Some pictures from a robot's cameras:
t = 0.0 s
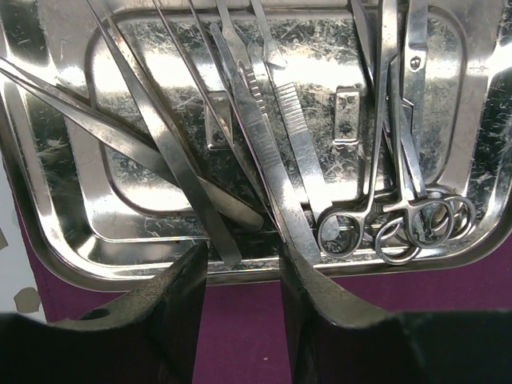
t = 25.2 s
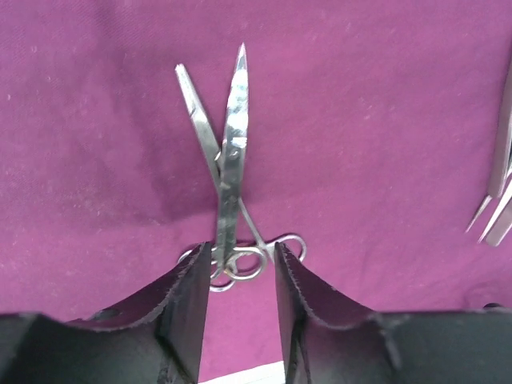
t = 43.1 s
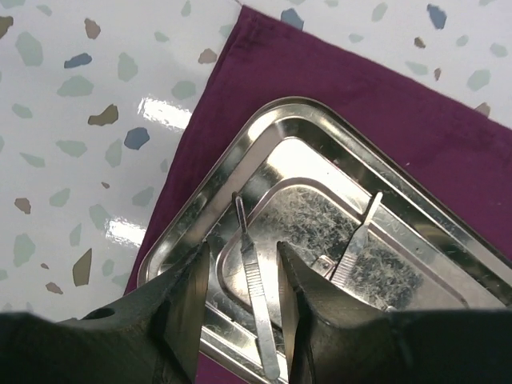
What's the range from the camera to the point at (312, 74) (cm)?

about 18.1cm

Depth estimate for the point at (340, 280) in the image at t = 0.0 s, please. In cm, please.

about 18.3cm

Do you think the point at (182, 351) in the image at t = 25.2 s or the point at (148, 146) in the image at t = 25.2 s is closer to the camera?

the point at (182, 351) in the image at t = 25.2 s

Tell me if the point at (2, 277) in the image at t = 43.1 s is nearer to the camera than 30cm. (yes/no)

yes

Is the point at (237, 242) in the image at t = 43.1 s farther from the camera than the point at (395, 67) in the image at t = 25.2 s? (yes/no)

yes

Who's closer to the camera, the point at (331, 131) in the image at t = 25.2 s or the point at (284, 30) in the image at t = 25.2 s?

the point at (284, 30) in the image at t = 25.2 s

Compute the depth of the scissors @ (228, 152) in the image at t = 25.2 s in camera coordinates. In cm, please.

about 15.3cm

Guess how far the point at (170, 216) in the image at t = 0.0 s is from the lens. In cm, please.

about 16.3cm

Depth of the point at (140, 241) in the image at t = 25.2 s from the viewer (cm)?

about 17.1cm

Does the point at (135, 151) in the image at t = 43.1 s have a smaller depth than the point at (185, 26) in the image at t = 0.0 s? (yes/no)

no

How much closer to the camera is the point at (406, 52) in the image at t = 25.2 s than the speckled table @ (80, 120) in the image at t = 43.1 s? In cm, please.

3.6cm

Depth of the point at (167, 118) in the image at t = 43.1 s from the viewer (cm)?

about 18.6cm

